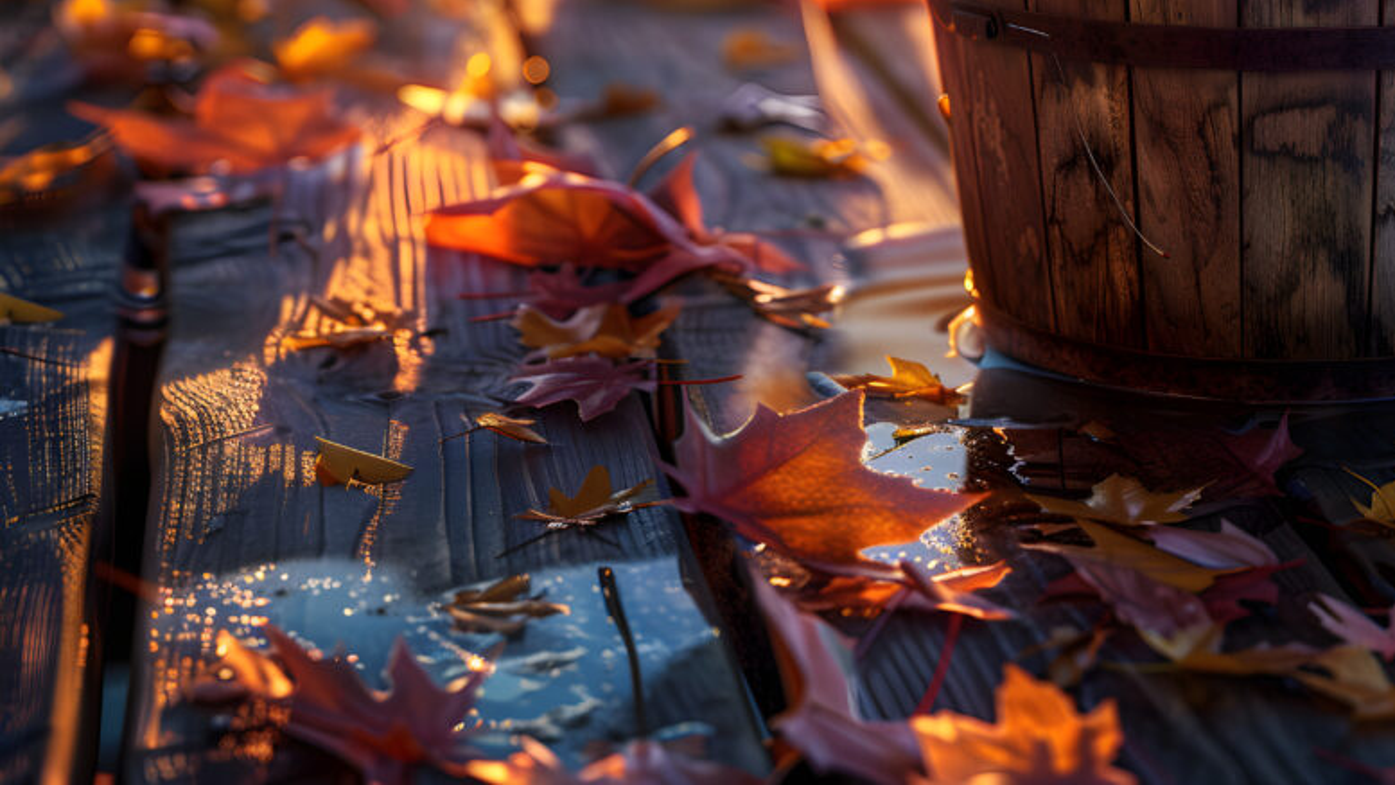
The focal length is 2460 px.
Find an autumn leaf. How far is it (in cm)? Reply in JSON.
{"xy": [604, 229], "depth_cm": 108.1}
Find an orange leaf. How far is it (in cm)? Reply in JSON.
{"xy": [808, 484], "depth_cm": 85.4}
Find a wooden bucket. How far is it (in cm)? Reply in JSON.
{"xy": [1279, 153], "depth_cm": 89.7}
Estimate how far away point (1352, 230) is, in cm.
90.9
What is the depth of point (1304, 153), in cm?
89.6
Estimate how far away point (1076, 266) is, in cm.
95.2
